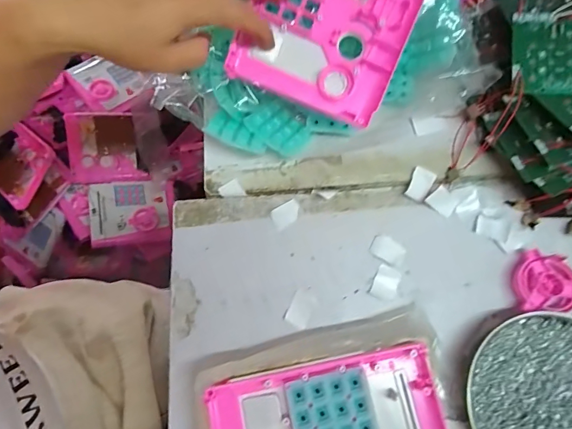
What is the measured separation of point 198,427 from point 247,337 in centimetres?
7.5

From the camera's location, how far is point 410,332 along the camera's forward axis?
0.299 meters

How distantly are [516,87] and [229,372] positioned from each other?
0.333 m

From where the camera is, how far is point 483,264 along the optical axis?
0.343m

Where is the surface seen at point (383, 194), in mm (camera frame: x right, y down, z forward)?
(93, -19, 362)

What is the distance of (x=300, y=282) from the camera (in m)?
0.340

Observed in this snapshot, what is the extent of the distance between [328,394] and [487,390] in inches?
5.23

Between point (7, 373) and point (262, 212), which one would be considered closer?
point (7, 373)

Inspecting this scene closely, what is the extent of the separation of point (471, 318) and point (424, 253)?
0.215 feet

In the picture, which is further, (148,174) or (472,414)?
(148,174)

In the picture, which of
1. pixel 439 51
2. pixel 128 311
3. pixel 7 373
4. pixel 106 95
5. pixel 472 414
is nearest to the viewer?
pixel 7 373

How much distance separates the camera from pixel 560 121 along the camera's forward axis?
0.314m

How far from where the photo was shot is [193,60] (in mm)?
287

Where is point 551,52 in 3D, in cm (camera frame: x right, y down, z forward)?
(22.6, -13.8, 32.3)

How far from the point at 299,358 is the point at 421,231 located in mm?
160

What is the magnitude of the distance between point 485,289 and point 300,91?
0.236 meters

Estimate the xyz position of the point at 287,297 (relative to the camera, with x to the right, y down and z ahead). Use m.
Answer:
(0.001, 0.073, 0.337)

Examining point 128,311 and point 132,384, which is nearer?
point 132,384

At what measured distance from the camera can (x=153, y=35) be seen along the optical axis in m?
0.251

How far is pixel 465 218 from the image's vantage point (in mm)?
351

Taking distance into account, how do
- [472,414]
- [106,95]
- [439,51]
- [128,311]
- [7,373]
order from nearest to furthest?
[7,373], [472,414], [439,51], [128,311], [106,95]

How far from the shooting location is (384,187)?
0.363 m

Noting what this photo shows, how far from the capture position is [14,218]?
743mm
